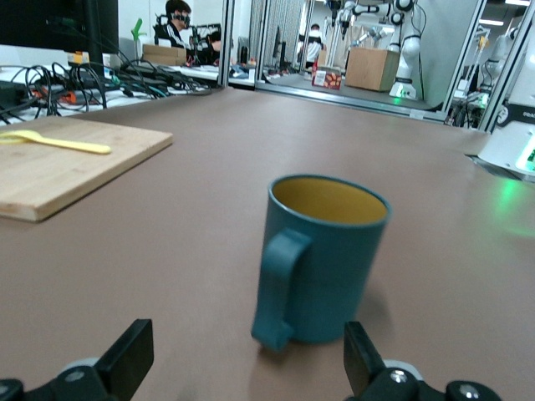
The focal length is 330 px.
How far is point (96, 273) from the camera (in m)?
0.256
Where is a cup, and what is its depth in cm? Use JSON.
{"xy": [326, 275], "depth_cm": 19.0}
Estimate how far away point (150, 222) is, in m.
0.338
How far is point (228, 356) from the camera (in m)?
0.204
